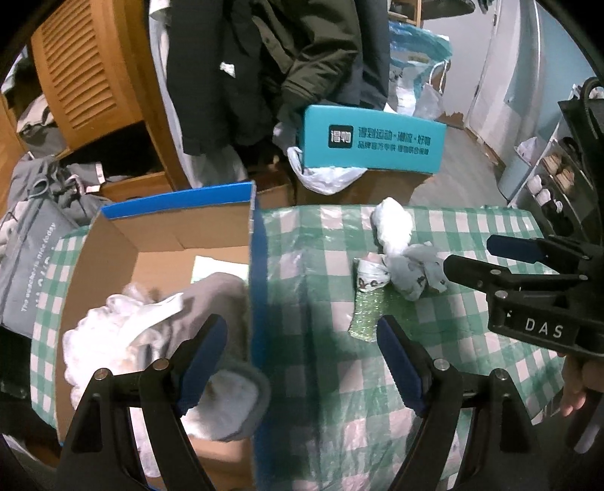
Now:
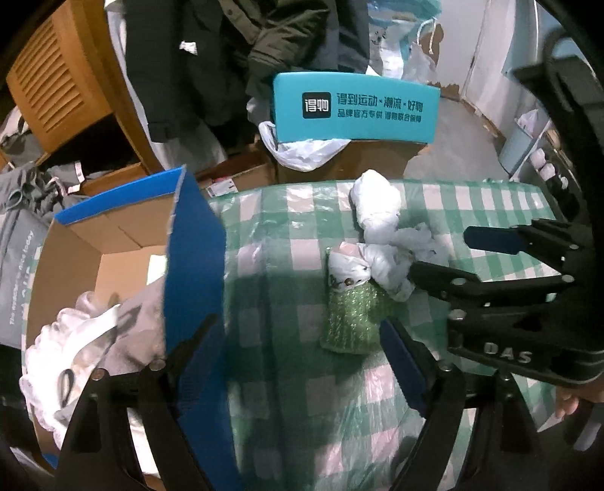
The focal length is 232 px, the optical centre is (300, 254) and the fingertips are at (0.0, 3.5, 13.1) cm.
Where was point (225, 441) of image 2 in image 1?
[264, 421]
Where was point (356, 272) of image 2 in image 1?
[380, 276]
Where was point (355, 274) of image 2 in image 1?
[379, 277]
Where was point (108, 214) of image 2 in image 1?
[161, 214]
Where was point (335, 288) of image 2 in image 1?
[363, 289]
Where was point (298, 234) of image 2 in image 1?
[330, 246]
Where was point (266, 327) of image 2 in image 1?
[306, 319]
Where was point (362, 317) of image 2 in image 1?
[382, 313]
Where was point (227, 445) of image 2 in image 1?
[265, 425]
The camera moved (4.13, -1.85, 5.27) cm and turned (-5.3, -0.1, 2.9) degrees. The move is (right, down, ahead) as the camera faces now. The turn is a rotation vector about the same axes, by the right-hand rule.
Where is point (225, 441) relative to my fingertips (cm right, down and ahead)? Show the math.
In image 1: (264, 421)
Lens distortion: too large to triangulate
Depth by eye ~ 14.4 cm
Right of the camera ~ -6.5 cm
Down from the camera ~ 16.1 cm
Offset = (right, down, depth) - fingertips = (-6.5, 16.1, 14.4) - (0.0, 3.5, 13.1) = (-6.5, 12.6, 1.3) cm
Is that point where the fingertips would close? no
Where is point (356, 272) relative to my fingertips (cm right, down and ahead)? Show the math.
In image 1: (380, 276)
Lens distortion: too large to triangulate
Depth by eye ~ 19.3 cm
Right of the camera = (x - centre x) * depth / focal length = (356 - 300) * 19.3 / 232 = 4.7 cm
Down from the camera = (y - centre y) * depth / focal length = (272 - 254) * 19.3 / 232 = 1.5 cm
Offset = (right, down, depth) - fingertips = (4.7, 1.5, 19.3) - (0.0, 3.5, 13.1) = (4.7, -2.0, 6.2) cm
Is that point where the fingertips would close? no
